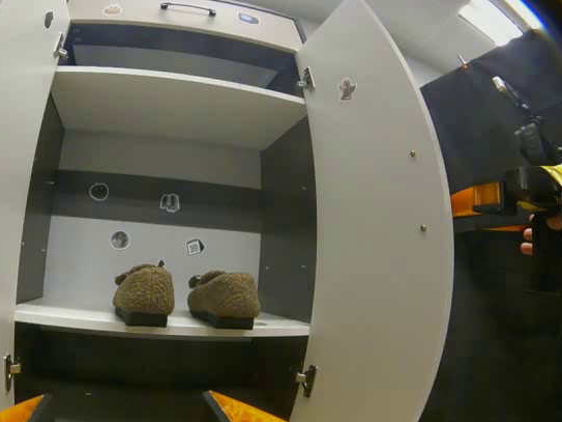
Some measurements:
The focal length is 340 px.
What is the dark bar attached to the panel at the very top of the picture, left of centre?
A handle
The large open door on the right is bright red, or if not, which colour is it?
White
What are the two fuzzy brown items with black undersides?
A pair of shoes
What's the as-the-crow-flies distance from the surface at (83,255) to the shoe cabinet at pixel (163,10), in centimeters? No need to be exact.
70
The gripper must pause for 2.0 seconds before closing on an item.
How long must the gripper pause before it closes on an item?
The gripper must pause for 2.0 seconds.
